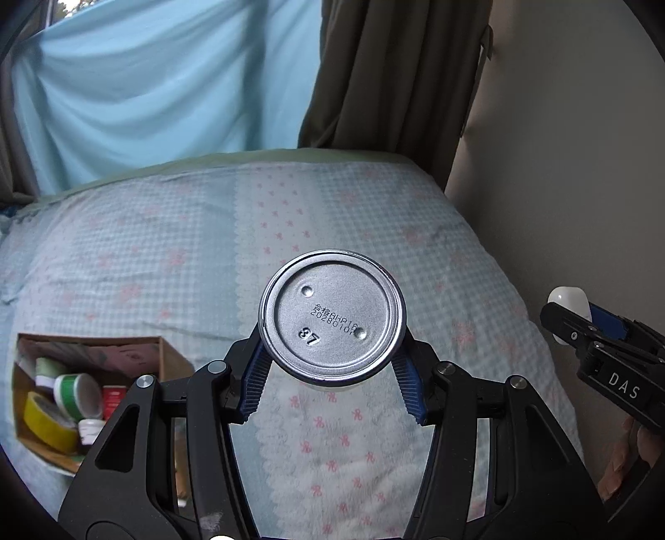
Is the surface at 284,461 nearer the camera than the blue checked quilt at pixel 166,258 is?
yes

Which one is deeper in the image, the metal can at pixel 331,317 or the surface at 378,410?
the surface at 378,410

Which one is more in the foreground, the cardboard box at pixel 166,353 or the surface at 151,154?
the cardboard box at pixel 166,353

